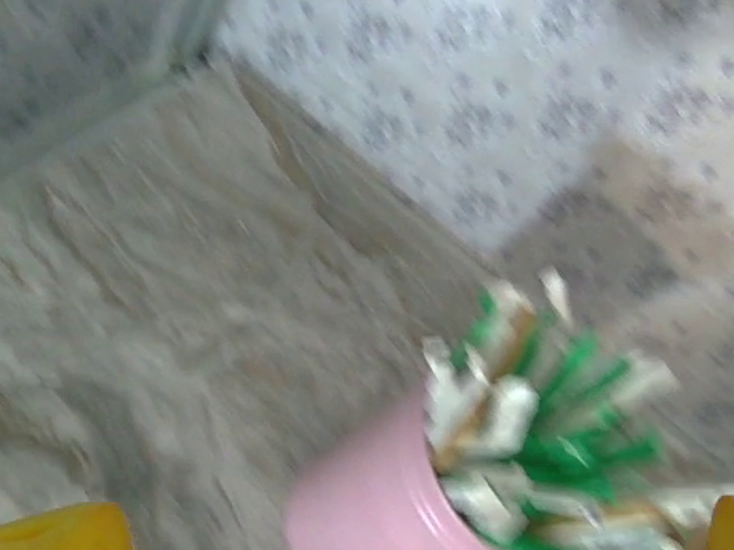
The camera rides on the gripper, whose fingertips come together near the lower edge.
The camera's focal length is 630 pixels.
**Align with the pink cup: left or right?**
Left

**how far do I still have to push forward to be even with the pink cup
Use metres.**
0.171 m

